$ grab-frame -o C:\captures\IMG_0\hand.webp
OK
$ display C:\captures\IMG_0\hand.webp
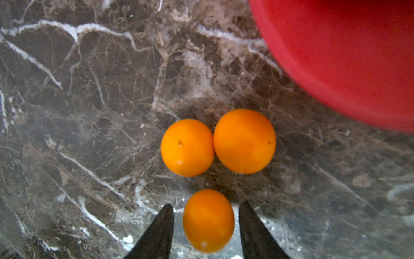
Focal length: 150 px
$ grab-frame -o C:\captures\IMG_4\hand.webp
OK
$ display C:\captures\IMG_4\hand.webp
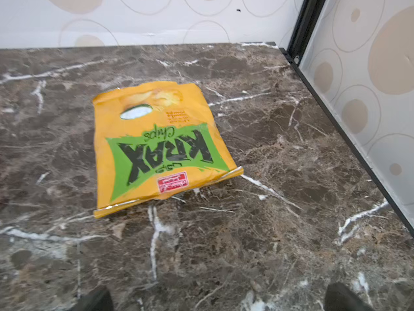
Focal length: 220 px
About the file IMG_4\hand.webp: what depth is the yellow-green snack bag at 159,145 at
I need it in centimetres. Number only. 26.9
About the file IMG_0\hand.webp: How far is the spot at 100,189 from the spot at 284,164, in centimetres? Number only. 16.1
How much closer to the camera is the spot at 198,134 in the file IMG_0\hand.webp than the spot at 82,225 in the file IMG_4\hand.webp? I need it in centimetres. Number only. 15.0
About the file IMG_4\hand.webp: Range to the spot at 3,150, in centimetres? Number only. 27.8
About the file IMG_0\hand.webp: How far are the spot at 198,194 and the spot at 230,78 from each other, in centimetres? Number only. 7.2
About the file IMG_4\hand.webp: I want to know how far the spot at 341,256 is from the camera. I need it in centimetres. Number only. 22.3
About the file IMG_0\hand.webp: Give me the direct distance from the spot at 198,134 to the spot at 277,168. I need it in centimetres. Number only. 5.7
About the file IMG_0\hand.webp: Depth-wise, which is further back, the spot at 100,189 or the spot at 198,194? spot at 100,189
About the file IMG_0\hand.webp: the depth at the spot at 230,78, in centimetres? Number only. 9.5
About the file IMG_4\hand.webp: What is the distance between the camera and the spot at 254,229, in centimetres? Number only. 23.7
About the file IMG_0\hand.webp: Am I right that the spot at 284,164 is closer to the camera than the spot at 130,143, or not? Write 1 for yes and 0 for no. 1
